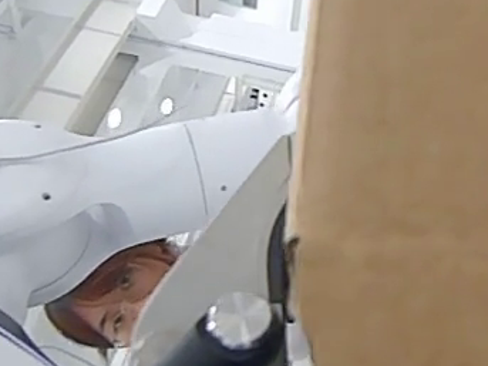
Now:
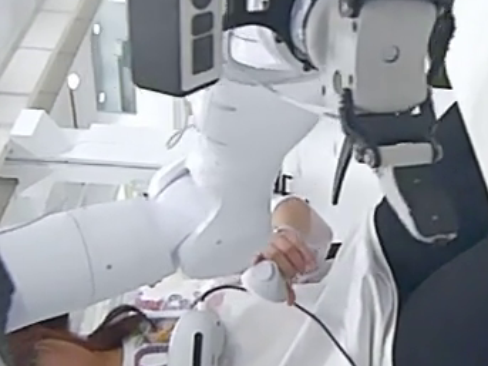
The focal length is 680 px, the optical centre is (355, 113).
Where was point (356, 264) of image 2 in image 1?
hidden
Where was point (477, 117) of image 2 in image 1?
out of view
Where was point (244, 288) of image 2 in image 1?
hidden
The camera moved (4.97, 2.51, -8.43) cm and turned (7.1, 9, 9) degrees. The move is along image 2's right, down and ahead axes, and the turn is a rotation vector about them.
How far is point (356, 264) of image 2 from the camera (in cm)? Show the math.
Match in image 1: hidden, so can't triangulate
Depth ≈ 99.8 cm
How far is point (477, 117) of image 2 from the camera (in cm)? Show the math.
Match in image 1: out of view, so can't triangulate
Depth ≈ 61.3 cm
